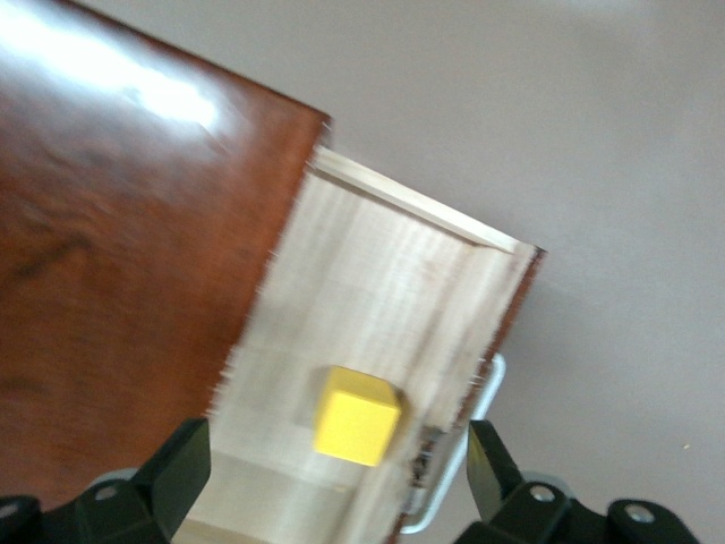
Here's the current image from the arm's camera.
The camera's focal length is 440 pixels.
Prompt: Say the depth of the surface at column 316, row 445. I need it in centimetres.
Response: The surface at column 316, row 445 sits about 30.8 cm away.

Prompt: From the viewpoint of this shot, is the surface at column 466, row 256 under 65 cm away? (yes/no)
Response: Yes.

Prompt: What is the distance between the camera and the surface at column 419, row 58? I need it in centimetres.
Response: 43.9 cm from the camera.

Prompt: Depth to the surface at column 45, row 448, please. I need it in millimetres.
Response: I'd estimate 253 mm.

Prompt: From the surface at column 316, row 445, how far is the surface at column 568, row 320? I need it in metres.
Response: Roughly 0.324 m.

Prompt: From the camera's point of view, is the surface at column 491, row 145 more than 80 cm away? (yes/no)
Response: No.

